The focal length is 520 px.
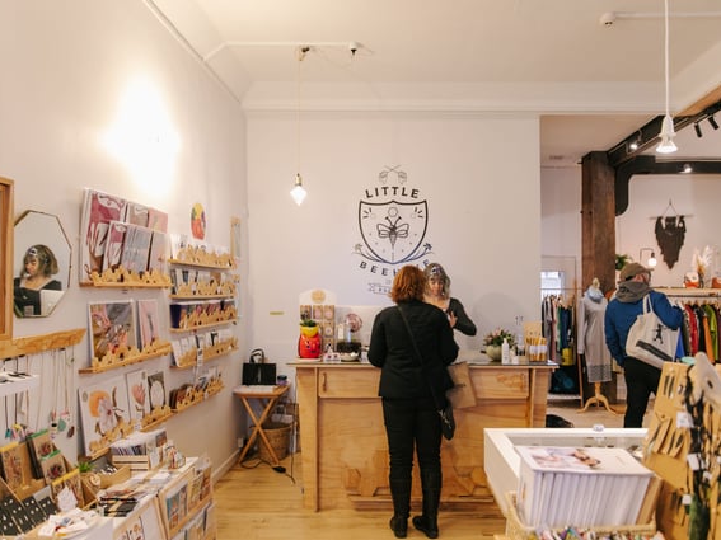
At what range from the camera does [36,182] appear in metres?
2.13

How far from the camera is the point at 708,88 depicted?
4452 mm

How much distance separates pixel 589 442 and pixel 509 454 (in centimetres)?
37

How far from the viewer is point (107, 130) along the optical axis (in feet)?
8.72

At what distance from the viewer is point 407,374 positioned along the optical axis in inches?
124

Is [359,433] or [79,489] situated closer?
[79,489]

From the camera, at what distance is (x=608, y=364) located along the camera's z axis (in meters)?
6.63

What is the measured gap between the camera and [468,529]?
3.34m

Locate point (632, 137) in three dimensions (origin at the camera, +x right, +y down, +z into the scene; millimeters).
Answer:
(3128, -1520, 6055)

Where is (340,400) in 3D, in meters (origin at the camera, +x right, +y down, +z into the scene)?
(-0.14, 0.90, 3.59)

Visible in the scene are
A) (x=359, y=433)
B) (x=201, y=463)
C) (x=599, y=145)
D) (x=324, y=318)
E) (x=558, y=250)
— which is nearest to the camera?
(x=201, y=463)

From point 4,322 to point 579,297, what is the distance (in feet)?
23.0

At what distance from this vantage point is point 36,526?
6.01ft

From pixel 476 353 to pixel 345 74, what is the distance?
107 inches

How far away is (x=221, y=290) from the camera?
164 inches

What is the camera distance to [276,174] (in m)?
5.10

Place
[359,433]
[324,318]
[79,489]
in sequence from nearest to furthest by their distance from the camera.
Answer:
[79,489], [359,433], [324,318]

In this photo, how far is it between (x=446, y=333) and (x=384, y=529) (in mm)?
1311

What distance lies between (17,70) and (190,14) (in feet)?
5.73

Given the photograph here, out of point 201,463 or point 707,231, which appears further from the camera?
point 707,231

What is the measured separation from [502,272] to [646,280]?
125cm

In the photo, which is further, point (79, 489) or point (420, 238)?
point (420, 238)

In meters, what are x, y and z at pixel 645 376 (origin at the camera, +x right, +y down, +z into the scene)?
(2.10, 0.79, 3.88)
